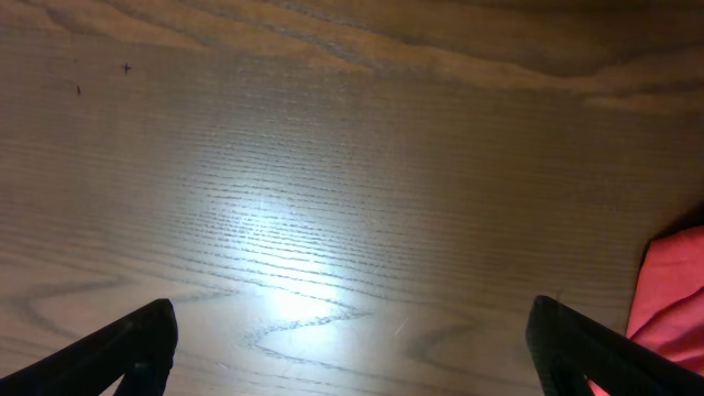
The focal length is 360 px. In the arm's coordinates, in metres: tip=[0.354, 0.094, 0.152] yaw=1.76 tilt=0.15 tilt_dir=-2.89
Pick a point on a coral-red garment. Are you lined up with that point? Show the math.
Coral-red garment: pixel (666, 320)
Going straight down, the gripper lands at: (352, 181)
Gap right in the image ~ 0.241 m
Gap up in the image ~ -0.106 m
Image right, in the arm's axes = (cos(yaw), sin(yaw)) = (cos(1.76), sin(1.76)) = (-0.188, 0.982)
Image up, in the arm's axes = (-sin(yaw), cos(yaw)) = (-0.982, -0.188)
Move = gap right * image right + gap up * image up = 0.241 * (-0.188, 0.982) + (-0.106) * (-0.982, -0.188) = (0.059, 0.257) m
New position = tip + move = (0.354, 0.094) + (0.059, 0.257) = (0.413, 0.351) m
Distance to move = sqrt(0.059**2 + 0.257**2) = 0.264 m
Lined up (within 0.02 m)? 0.264 >= 0.02, so no
